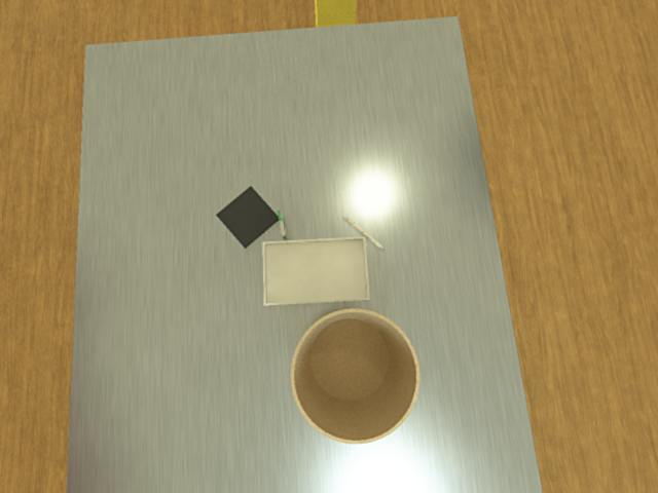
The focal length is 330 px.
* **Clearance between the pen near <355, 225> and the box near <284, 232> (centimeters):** 11.9 cm
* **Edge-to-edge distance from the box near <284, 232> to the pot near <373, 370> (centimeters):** 17.5 cm
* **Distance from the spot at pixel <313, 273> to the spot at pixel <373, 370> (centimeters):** 21.6 cm
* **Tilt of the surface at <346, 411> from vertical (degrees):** 9°
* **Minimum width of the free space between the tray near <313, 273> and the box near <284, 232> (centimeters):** 0.6 cm
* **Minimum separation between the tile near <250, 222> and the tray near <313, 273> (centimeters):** 1.7 cm
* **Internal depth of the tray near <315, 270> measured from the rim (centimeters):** 1.4 cm
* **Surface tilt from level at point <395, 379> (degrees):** 81°
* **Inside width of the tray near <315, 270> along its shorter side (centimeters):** 11.6 cm
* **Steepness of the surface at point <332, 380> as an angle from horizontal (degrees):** 0°
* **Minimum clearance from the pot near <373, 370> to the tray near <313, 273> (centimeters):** 2.5 cm
